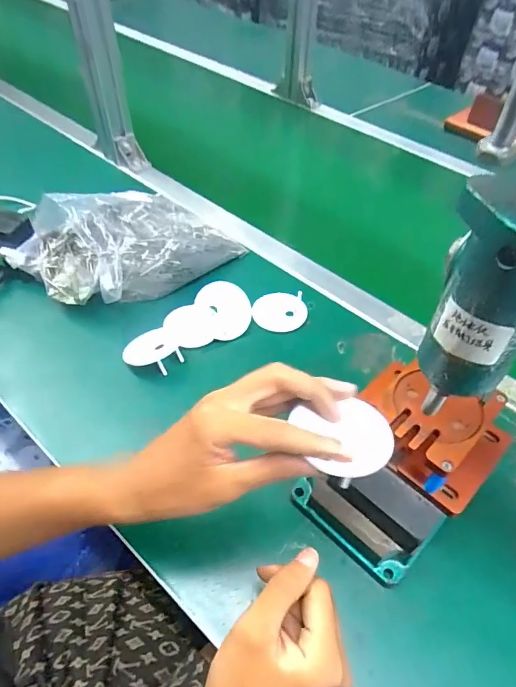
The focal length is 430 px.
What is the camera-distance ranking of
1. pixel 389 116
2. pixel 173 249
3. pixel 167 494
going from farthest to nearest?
1. pixel 389 116
2. pixel 173 249
3. pixel 167 494

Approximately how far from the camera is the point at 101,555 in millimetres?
606

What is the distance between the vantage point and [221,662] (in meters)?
0.23

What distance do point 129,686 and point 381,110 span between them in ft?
3.64

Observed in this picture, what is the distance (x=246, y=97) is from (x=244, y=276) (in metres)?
0.61

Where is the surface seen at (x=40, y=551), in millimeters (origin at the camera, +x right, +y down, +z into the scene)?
(-299, 295, 589)

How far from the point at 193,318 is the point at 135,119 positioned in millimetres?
805

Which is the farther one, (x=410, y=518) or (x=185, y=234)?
(x=185, y=234)

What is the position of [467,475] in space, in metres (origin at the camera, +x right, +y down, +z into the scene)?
(0.156, 0.099, 0.299)

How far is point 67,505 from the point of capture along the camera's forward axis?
0.29m

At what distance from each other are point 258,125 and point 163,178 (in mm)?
413

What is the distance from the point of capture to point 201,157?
3.708 ft

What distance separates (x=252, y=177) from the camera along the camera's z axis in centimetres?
106.4

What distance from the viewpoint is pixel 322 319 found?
51.0 centimetres

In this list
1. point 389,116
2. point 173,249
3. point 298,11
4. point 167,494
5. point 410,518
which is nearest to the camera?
point 167,494

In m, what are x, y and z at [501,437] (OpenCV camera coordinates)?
(0.193, 0.076, 0.321)

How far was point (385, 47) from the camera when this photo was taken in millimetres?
2002

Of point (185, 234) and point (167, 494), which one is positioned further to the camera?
point (185, 234)

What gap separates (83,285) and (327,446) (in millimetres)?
343

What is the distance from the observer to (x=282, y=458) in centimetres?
25.4

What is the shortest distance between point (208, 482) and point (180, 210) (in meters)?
0.42

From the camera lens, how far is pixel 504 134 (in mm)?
152

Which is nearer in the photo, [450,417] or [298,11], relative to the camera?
[450,417]
